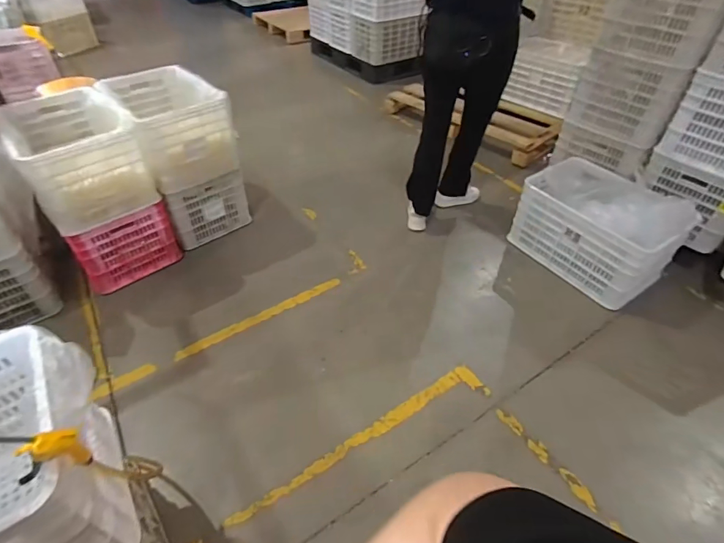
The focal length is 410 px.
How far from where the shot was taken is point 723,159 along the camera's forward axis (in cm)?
138.0

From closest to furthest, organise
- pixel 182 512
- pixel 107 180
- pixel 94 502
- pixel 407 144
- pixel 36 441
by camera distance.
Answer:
pixel 36 441, pixel 94 502, pixel 182 512, pixel 107 180, pixel 407 144

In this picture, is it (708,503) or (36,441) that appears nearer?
(36,441)

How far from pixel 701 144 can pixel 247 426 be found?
1.728 m

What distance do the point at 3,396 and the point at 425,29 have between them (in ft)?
5.140

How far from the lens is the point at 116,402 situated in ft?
4.262

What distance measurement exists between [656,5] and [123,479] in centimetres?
194.4

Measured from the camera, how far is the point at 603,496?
1.252 meters

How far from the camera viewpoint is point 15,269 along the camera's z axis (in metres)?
1.378

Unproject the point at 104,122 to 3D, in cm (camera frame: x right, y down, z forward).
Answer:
(-104.5, -60.4, 162.3)

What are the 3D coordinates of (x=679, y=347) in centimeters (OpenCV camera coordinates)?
(113.2, 26.9, 152.2)

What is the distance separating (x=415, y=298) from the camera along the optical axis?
61.23 inches

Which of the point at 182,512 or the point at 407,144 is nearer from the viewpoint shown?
the point at 182,512

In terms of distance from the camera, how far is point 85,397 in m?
0.680

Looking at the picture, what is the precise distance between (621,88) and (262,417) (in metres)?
1.687

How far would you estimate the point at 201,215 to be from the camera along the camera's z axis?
175.3 centimetres

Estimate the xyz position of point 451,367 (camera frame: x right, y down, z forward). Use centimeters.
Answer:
(30.3, 32.6, 142.4)

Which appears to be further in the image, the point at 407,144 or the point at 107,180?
the point at 407,144

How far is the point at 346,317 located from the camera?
1541 mm

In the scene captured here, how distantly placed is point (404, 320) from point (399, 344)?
3.67 inches

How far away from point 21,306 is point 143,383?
0.594 m

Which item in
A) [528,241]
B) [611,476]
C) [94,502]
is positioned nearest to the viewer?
[94,502]

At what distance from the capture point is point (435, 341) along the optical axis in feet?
4.866
